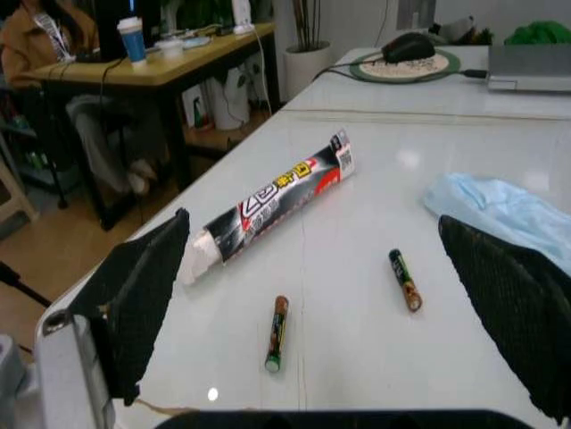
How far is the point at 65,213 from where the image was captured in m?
2.042

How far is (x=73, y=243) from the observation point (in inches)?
69.91

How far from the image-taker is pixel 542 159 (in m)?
0.308

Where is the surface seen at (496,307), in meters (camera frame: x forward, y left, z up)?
(0.089, -0.066, -0.022)

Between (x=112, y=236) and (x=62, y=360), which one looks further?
(x=112, y=236)

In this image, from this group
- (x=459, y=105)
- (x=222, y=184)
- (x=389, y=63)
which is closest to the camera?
(x=222, y=184)

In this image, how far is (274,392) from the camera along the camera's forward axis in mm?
176

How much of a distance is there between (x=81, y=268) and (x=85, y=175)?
0.414m

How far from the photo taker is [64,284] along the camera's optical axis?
1527mm

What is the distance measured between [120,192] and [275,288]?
190.1 centimetres

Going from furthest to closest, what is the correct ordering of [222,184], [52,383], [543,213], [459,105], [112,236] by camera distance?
1. [112,236]
2. [459,105]
3. [222,184]
4. [543,213]
5. [52,383]

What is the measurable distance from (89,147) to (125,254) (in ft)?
6.313

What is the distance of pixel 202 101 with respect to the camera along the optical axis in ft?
9.188

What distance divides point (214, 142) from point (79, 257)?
50.03 inches

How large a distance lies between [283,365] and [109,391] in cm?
12.8

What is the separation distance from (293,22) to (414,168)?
259.6cm

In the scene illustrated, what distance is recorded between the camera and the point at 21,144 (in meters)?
2.263

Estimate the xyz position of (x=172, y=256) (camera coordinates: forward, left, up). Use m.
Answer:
(0.107, 0.041, -0.012)

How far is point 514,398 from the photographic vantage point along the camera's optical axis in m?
0.157

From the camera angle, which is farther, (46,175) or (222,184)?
(46,175)

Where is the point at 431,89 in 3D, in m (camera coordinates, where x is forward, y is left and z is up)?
(0.489, -0.252, 0.159)

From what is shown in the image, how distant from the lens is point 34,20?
1684 millimetres

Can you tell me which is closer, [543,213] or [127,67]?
[543,213]
